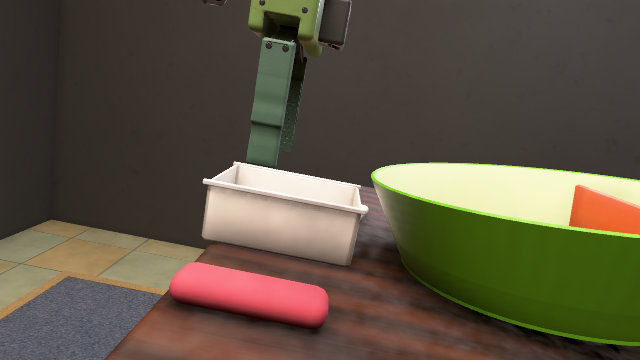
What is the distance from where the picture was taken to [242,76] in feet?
6.457

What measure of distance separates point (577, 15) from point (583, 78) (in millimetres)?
287

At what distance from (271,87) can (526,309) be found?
32.9cm

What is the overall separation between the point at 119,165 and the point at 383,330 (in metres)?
2.047

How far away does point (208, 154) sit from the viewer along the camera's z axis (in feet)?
6.740

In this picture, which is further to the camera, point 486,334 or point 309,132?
point 309,132

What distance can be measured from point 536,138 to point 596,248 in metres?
1.829

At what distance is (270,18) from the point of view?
0.985 feet

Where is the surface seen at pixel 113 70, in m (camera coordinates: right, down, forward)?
(-1.033, -0.548, 1.998)

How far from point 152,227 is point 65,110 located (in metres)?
0.741

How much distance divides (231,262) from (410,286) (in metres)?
0.222

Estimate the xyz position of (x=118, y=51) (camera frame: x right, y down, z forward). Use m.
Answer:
(-0.998, -0.636, 1.979)

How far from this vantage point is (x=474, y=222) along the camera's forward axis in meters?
0.381

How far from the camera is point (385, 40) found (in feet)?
6.226

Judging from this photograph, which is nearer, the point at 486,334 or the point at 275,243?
the point at 486,334

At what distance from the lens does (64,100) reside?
6.700ft

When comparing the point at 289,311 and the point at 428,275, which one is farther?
the point at 428,275

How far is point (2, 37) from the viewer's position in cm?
166.1

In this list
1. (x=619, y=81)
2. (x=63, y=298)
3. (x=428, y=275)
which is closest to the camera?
(x=428, y=275)

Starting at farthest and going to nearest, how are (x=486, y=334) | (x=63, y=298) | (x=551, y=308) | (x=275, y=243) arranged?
(x=63, y=298) > (x=275, y=243) > (x=486, y=334) > (x=551, y=308)

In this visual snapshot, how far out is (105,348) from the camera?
1274 millimetres

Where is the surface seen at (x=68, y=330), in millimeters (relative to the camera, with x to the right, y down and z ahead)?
(-833, 499, 1324)

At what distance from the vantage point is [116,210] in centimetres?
214.3
